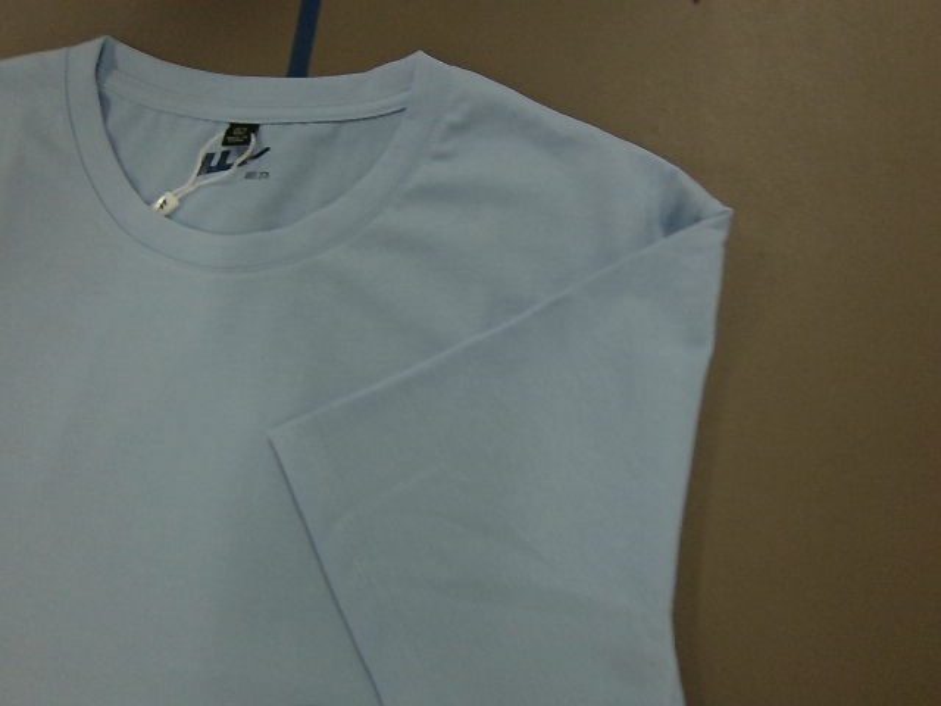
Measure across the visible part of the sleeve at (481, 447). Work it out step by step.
Real size ≈ 18.4 cm
Edge pixels: (272, 447), (691, 447)
Apparent size = 691 − 272 = 419 px
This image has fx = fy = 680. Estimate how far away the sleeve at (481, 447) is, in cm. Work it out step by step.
Depth = focal length × real size ÷ apparent size = 680 × 18.4 ÷ 419 = 29.9 cm
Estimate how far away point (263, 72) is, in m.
0.336
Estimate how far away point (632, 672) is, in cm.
27.8
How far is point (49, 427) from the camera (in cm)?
31.7
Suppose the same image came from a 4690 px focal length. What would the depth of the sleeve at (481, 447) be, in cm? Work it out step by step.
Depth = focal length × real size ÷ apparent size = 4690 × 18.4 ÷ 419 = 206.0 cm
